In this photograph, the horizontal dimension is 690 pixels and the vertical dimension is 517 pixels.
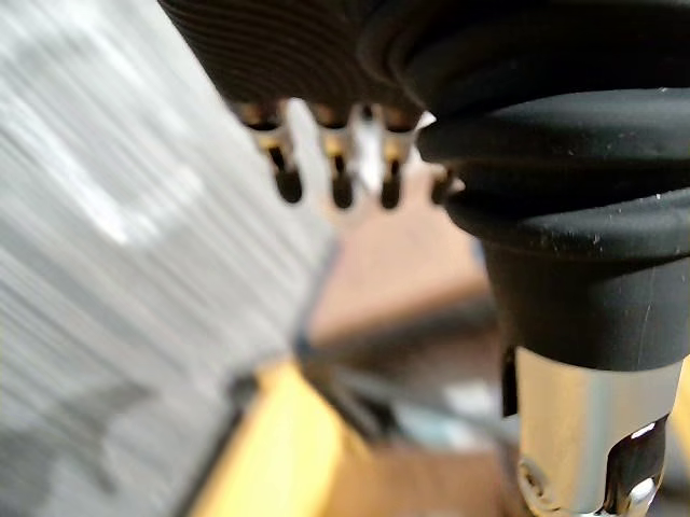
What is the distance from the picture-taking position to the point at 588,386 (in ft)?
0.178

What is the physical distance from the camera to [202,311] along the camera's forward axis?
709 mm

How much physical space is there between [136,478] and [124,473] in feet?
0.073

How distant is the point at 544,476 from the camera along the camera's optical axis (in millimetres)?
63

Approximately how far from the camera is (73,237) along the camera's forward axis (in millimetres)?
561

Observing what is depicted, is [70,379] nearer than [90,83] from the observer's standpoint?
Yes

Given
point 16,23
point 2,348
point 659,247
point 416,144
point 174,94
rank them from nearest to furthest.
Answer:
point 659,247, point 416,144, point 2,348, point 16,23, point 174,94

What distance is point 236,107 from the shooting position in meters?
0.099

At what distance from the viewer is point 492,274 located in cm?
6.5

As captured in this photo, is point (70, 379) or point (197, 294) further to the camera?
point (197, 294)

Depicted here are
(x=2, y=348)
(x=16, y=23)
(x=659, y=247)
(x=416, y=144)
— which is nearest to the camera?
(x=659, y=247)

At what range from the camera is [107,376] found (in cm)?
54.0

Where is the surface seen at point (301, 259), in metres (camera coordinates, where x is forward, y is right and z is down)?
(0.973, -0.165, -0.034)

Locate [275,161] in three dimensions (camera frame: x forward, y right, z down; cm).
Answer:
(14.4, -3.6, -4.8)

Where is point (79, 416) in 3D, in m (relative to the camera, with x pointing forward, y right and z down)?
(0.497, -0.420, 0.219)

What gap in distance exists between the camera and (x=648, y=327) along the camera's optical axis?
0.162 feet

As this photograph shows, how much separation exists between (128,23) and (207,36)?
3.324ft

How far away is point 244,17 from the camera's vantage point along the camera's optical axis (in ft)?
0.232

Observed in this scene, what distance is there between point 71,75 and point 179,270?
0.423 m

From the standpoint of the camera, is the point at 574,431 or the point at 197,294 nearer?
the point at 574,431

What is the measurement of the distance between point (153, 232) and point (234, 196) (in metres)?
0.257

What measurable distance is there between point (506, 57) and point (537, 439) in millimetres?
67

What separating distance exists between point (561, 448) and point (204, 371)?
0.728 metres
